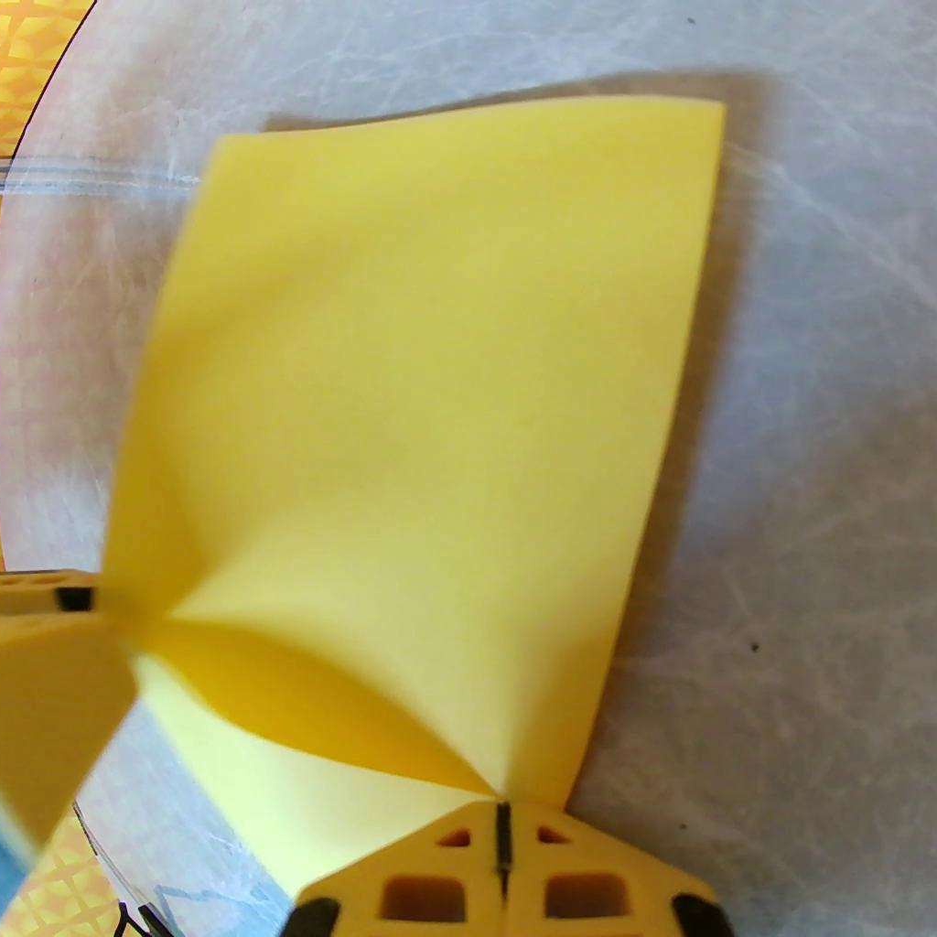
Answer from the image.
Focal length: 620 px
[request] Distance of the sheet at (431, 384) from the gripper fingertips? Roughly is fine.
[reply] 3 inches away.
